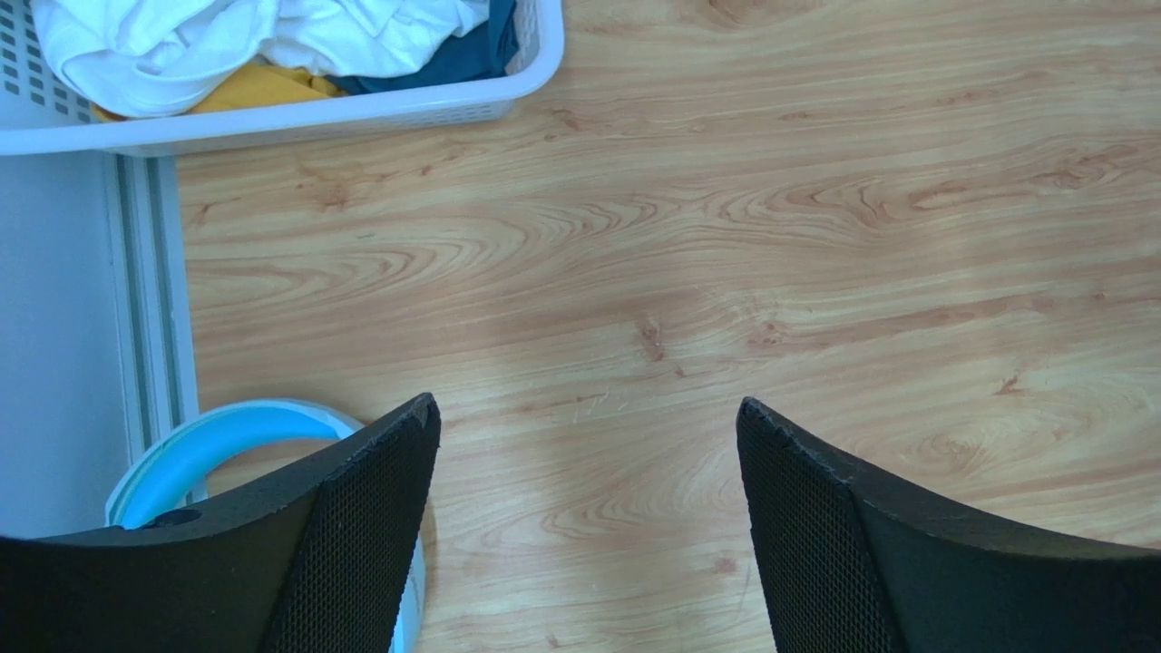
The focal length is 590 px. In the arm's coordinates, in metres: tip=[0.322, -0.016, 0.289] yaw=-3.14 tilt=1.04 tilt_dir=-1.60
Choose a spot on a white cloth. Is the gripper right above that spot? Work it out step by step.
White cloth: at (142, 53)
Where the gripper would land: (563, 420)
Gap right in the image ≈ -0.260 m
Gap up in the image ≈ 0.212 m
Image right, in the arm's axes = (cos(yaw), sin(yaw)) = (cos(-3.14), sin(-3.14)) = (-1.000, -0.002)
Image up, in the arm's axes = (-sin(yaw), cos(yaw)) = (0.002, -1.000)
Move = gap right × image right + gap up × image up = -0.260 × (-1.000, -0.002) + 0.212 × (0.002, -1.000) = (0.260, -0.211) m
Goal = tip + move = (0.322, -0.016) + (0.260, -0.211) = (0.582, -0.227) m
Length of the move = √(0.260² + (-0.211)²) = 0.335 m
Lined up (within 0.02 m)? 0.335 ≥ 0.02, so no
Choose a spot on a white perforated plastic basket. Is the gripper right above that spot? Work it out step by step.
White perforated plastic basket: at (191, 132)
Where the gripper would land: (563, 420)
Gap right in the image ≈ -0.215 m
Gap up in the image ≈ 0.155 m
Image right, in the arm's axes = (cos(yaw), sin(yaw)) = (cos(-3.14), sin(-3.14)) = (-1.000, -0.002)
Image up, in the arm's axes = (-sin(yaw), cos(yaw)) = (0.002, -1.000)
Move = gap right × image right + gap up × image up = -0.215 × (-1.000, -0.002) + 0.155 × (0.002, -1.000) = (0.215, -0.155) m
Goal = tip + move = (0.322, -0.016) + (0.215, -0.155) = (0.537, -0.171) m
Length of the move = √(0.215² + (-0.155)²) = 0.265 m
Lined up (within 0.02 m)? 0.265 ≥ 0.02, so no
